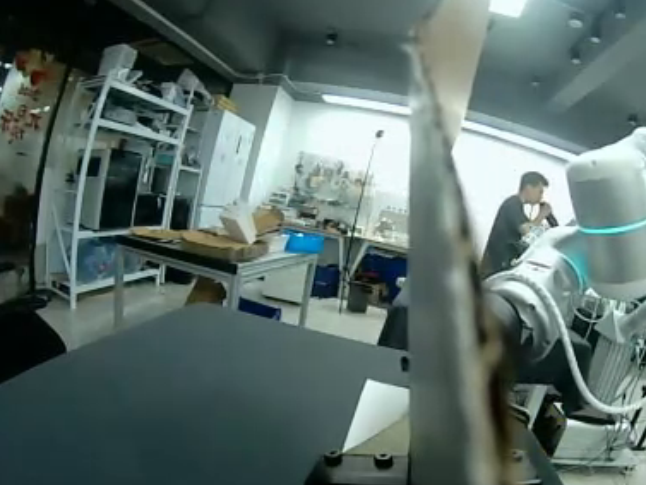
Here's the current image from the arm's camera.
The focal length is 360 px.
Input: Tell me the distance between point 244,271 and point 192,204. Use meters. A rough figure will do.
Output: 2.46m.
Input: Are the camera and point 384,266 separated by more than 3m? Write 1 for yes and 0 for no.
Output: 1
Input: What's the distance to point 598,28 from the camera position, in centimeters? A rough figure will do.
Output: 204cm.
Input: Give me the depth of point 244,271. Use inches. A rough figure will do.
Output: 56in.
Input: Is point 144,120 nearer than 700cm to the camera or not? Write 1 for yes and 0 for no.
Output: 1
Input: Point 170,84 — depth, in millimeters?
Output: 2838mm.
